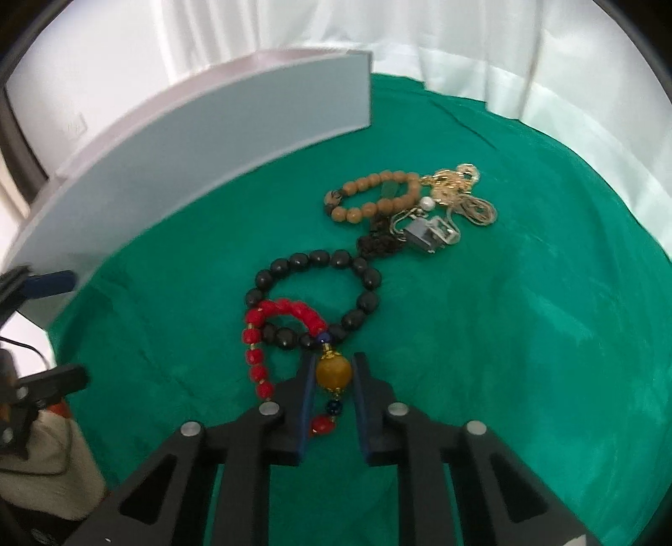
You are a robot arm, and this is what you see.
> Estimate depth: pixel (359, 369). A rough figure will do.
approximately 94 millimetres
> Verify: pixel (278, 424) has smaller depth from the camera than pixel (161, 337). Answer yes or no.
yes
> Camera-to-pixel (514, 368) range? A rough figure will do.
approximately 116 millimetres
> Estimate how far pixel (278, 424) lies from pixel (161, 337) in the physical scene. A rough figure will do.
approximately 120 millimetres
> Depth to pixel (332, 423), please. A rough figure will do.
approximately 107 millimetres
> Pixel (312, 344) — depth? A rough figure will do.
approximately 126 millimetres
